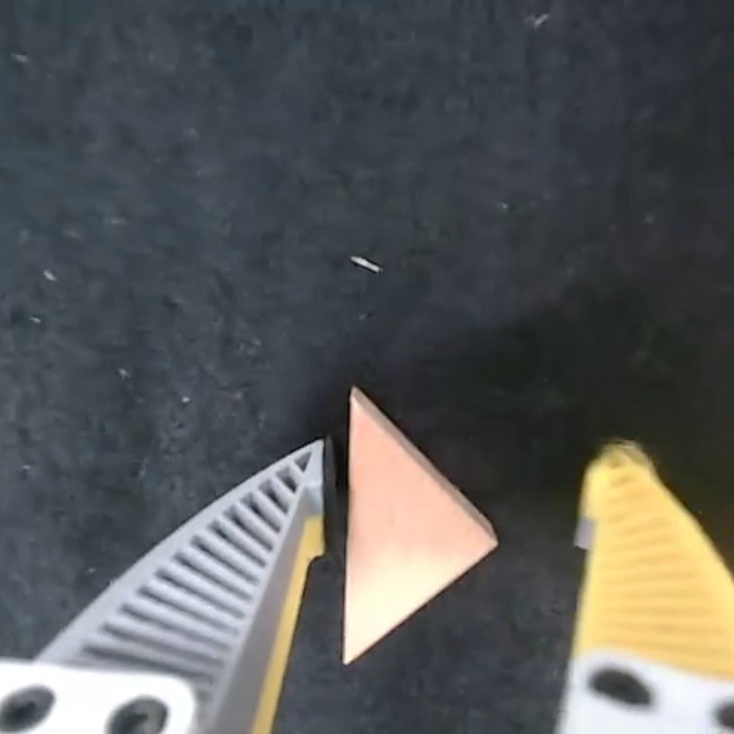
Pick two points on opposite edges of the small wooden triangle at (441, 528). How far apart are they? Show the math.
Physical size ≈ 2.4 cm
Opposite edges: (348, 525), (493, 530)
Apparent size = sqrt((493 - 348)^2 + (530 - 525)^2) = 145 px
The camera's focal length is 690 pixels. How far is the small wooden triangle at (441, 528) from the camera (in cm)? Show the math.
Distance from the camera = focal length * physical size / apparent size = 690 * 2.4 / 145 = 11.4 cm
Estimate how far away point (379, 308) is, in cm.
10.7
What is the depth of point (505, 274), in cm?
10.6
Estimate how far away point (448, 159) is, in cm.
10.1
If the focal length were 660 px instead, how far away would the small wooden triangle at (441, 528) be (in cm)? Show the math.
Distance from the camera = focal length * physical size / apparent size = 660 * 2.4 / 145 = 10.9 cm
